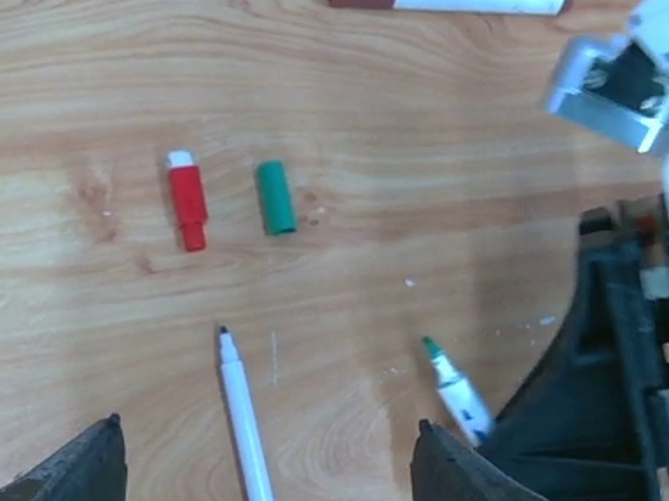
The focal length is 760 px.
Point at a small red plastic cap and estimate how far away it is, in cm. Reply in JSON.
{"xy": [187, 203], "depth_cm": 30.7}
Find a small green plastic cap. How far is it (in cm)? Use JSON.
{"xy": [275, 199], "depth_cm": 32.0}
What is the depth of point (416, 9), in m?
0.352
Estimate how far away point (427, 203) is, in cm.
34.5
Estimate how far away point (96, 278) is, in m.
0.308
